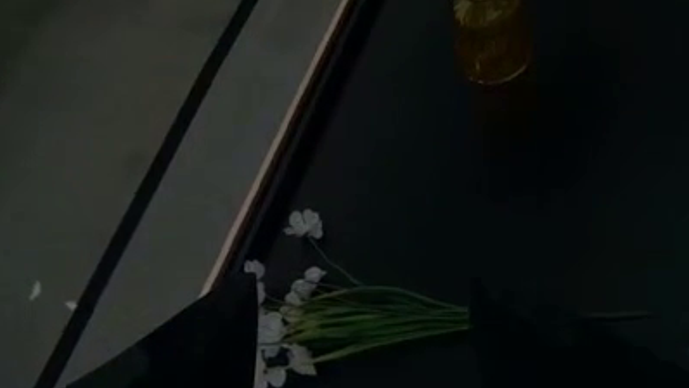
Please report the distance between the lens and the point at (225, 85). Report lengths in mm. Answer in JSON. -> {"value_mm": 1827}
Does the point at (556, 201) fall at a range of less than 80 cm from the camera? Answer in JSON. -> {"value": true}
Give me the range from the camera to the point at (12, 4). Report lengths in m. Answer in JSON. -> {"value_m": 2.526}
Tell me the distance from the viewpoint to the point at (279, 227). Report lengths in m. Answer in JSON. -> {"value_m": 0.497}
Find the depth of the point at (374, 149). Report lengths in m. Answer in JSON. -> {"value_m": 0.506}
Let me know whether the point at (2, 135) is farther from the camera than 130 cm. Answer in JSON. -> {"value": true}
